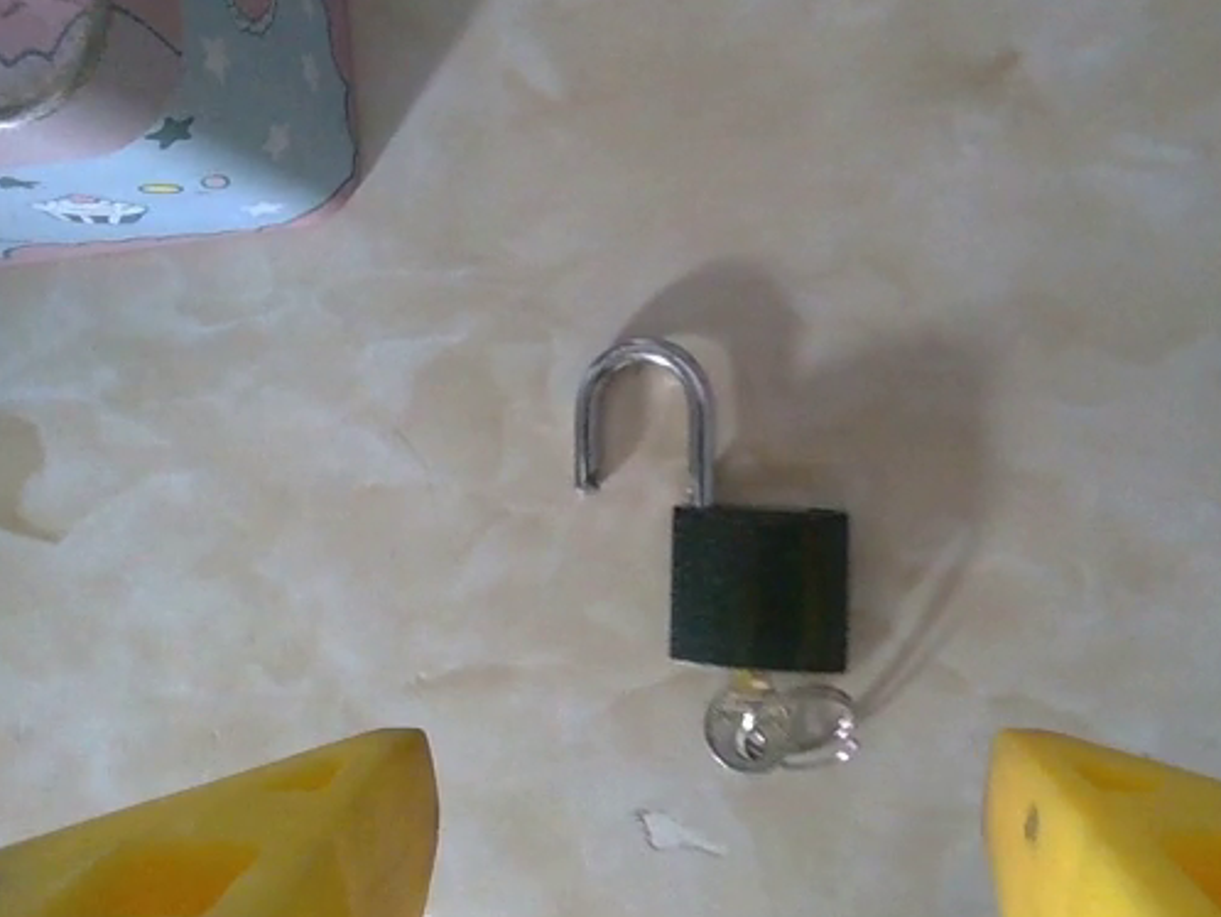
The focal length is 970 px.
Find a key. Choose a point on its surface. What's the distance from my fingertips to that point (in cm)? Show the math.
Where the fingertips would meet: at (710, 779), depth ≈ 9.3 cm
Key: at (778, 729), depth ≈ 18.0 cm
Ahead = object depth - fingertip depth = 18.0 - 9.3 = 8.7 cm
Right of the fingertips ≈ 1.3 cm
Down from the fingertips ≈ 2.3 cm
Total distance = √(ahead² + right² + down²) = √(8.7² + 1.3² + 2.3²) = 9.1 cm
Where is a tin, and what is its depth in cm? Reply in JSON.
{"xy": [116, 38], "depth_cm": 12.0}
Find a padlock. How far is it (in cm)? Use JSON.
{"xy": [758, 587], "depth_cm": 16.8}
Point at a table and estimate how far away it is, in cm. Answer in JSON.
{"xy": [1146, 185], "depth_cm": 17.4}
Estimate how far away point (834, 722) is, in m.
0.18
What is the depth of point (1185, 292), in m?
0.17
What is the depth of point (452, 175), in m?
0.19
